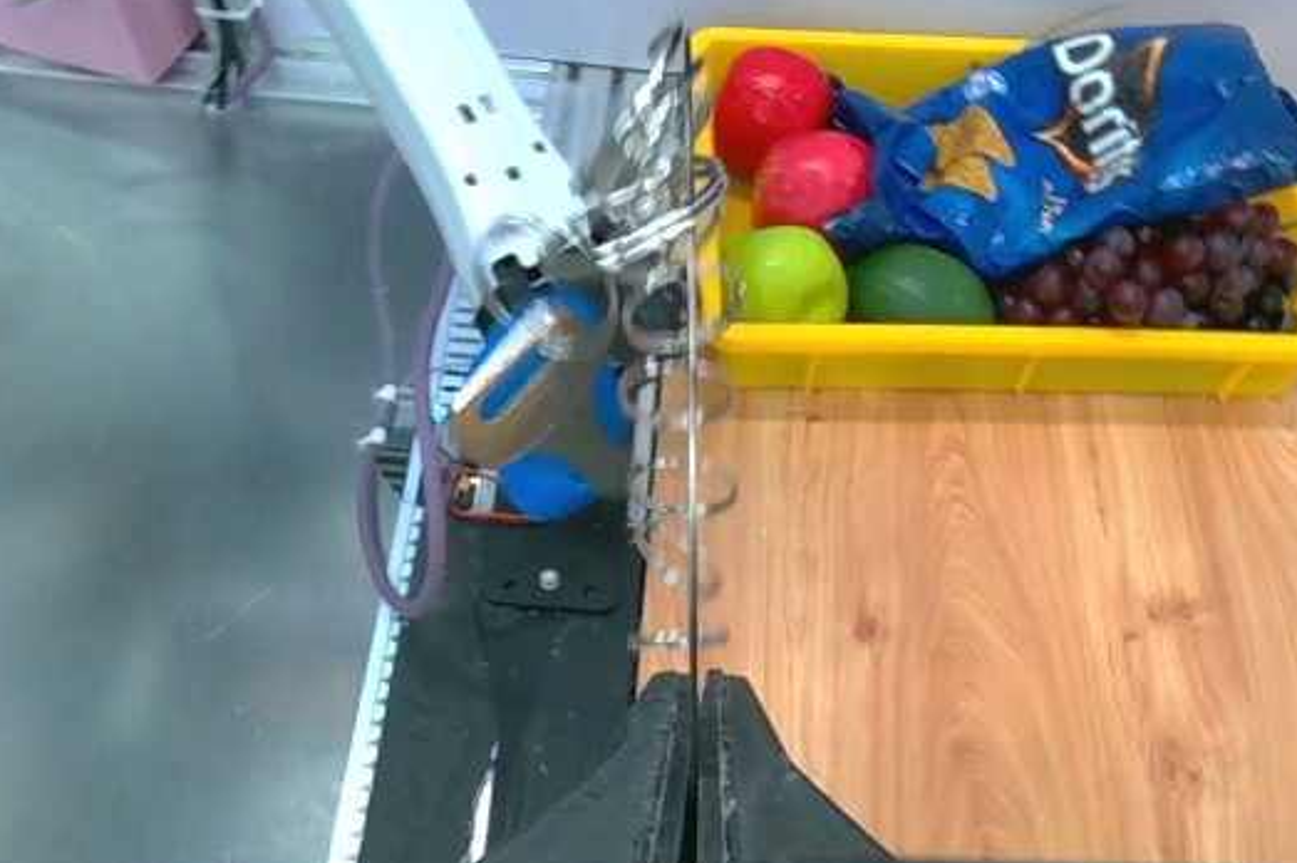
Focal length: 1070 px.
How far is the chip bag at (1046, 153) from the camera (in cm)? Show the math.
Real size ≈ 22.4 cm
Opposite edges: (874, 192), (1293, 99)
Size in pixels = √((1293 - 874)² + (192 - 99)²) = 429 px
Depth = focal length × real size / size in pixels = 1070 × 22.4 / 429 = 55.9 cm
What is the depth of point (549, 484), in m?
0.538
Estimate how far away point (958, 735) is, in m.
0.527
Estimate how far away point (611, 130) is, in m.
0.704
